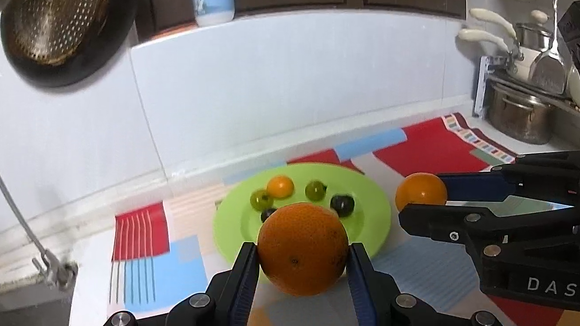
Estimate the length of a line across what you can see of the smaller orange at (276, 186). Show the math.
Actual size ≈ 3.8 cm
Edge pixels: (266, 186), (294, 186)
Size in the image = 294 − 266 = 28 px
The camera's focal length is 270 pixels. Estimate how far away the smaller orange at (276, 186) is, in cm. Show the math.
Distance = focal length × actual size / size in the image = 270 × 3.8 / 28 = 36.6 cm
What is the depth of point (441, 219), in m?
0.121
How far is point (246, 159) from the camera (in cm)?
41.5
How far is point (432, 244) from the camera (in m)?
0.289
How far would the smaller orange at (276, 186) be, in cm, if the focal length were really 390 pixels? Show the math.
Distance = focal length × actual size / size in the image = 390 × 3.8 / 28 = 52.9 cm
